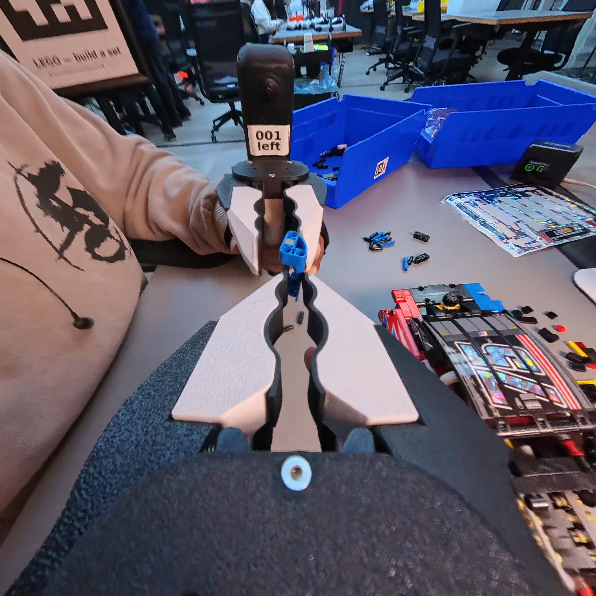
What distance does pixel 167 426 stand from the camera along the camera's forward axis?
61 mm

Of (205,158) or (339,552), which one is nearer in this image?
(339,552)

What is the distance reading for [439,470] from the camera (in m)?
0.05

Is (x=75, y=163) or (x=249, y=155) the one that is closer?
(x=249, y=155)

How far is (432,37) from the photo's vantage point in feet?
8.24

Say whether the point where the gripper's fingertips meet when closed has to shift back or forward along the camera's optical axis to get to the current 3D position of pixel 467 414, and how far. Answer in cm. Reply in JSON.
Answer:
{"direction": "back", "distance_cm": 8.8}

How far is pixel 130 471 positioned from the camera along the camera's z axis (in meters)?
0.05

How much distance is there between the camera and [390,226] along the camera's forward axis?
40.9cm

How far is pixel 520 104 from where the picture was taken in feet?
1.96

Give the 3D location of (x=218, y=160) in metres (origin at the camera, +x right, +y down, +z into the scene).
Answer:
(-0.207, -0.360, 0.652)

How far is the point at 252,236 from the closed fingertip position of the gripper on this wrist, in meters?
0.04

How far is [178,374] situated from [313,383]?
0.132 ft

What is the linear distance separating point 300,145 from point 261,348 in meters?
0.59

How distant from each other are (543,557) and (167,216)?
0.42m

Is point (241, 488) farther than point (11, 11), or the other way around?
point (11, 11)

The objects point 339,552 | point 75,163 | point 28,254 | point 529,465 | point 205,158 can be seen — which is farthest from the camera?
point 205,158

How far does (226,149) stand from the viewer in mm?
2592

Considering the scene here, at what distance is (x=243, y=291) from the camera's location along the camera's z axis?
33.5 centimetres

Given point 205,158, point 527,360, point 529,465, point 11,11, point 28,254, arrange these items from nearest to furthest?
1. point 529,465
2. point 527,360
3. point 28,254
4. point 11,11
5. point 205,158

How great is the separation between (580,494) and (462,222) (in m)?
0.37

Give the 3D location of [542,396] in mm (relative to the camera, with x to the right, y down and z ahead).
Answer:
(156, 63, 159)

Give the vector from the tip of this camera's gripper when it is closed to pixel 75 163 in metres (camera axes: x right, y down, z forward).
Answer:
(-0.280, -0.155, 0.163)

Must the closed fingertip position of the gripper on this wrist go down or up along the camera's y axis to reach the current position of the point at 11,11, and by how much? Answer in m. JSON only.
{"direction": "up", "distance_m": 0.486}

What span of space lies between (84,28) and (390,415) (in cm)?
82.2

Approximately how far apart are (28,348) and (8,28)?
645mm

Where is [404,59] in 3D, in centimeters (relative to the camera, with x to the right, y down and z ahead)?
(151.4, -339.7, 356.0)

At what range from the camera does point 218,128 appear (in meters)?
2.80
